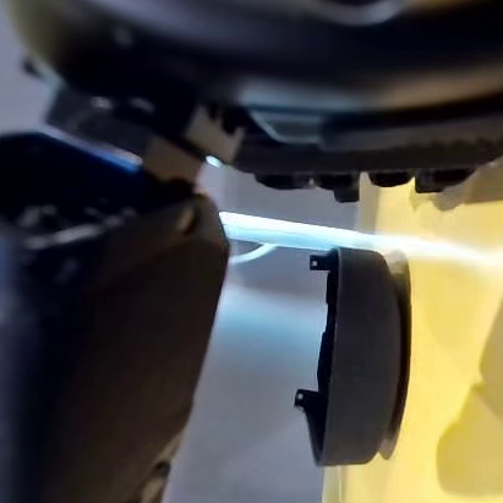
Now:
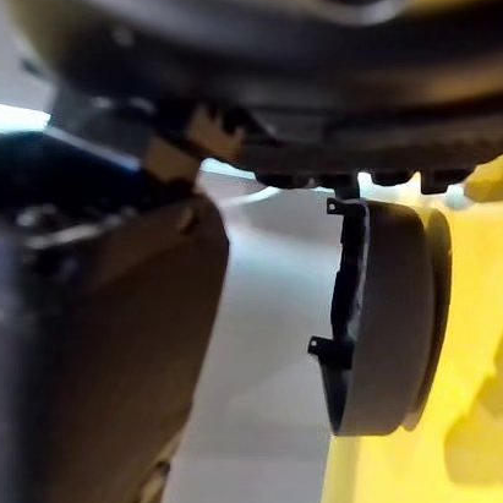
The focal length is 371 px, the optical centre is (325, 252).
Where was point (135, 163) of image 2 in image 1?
on the gripper
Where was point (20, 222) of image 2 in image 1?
on the gripper
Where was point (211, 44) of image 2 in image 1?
on the gripper
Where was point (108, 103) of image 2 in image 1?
on the gripper
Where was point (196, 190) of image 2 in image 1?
on the gripper
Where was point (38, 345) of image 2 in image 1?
on the gripper
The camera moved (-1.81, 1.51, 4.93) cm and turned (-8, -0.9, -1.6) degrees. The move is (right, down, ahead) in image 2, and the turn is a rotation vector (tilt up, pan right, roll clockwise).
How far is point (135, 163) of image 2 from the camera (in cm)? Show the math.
Same point in image 1: it moves with the camera, so can't triangulate
Depth by eye ≈ 5.0 cm
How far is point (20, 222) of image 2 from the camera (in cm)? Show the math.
Same point in image 1: it moves with the camera, so can't triangulate
Depth by eye ≈ 4.0 cm
